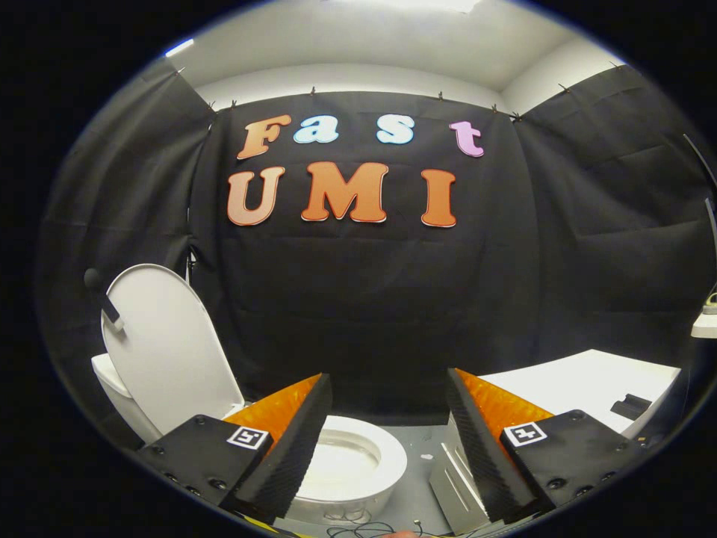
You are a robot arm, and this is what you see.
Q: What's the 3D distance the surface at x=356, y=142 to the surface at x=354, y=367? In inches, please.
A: 54.4 inches.
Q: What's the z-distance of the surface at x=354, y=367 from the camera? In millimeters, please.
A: 1206 millimeters.
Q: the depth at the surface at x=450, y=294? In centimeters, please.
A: 112.2 centimeters.
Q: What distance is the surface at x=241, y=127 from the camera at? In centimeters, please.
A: 115.9 centimeters.
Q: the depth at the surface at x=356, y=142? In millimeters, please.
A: 1117 millimeters.
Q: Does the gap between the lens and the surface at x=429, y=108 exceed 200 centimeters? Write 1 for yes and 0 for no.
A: 0
